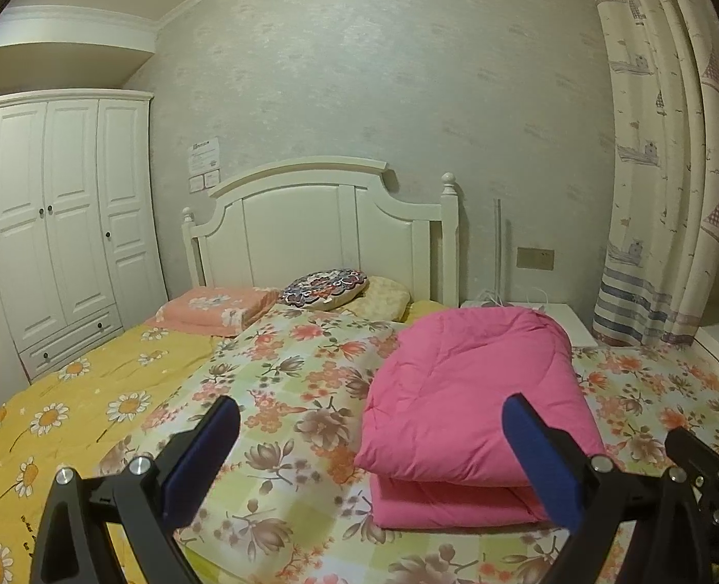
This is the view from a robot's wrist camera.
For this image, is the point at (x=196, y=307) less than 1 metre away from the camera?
No
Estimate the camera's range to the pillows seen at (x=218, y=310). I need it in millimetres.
Roughly 1335 millimetres.
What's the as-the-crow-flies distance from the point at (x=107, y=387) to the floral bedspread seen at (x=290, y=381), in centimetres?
My estimate is 91.4 centimetres.
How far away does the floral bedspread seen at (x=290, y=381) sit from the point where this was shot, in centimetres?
Around 51.3 centimetres.
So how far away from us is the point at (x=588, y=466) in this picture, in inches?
Looks like 2.3 inches.
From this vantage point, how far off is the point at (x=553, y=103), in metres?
The camera is 0.992 metres from the point at (x=553, y=103).
